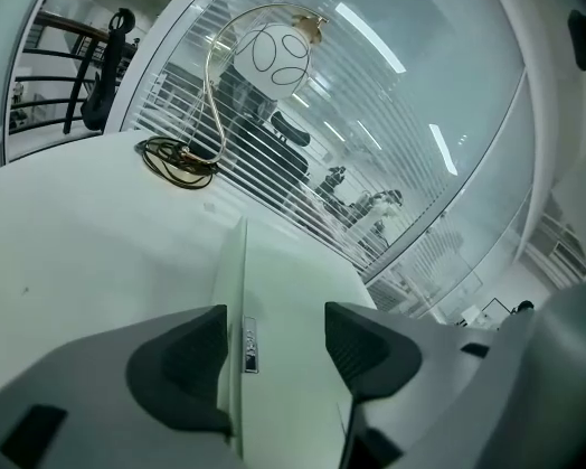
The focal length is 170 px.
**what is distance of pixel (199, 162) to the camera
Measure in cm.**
about 27.8 cm

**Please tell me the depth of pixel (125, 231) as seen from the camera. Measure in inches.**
about 5.1 in

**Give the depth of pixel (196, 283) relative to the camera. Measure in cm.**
about 16.1 cm

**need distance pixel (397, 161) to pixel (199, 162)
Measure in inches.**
about 22.1 in

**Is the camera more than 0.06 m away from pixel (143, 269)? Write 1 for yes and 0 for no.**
1

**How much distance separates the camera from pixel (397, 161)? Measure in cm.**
about 47.6 cm

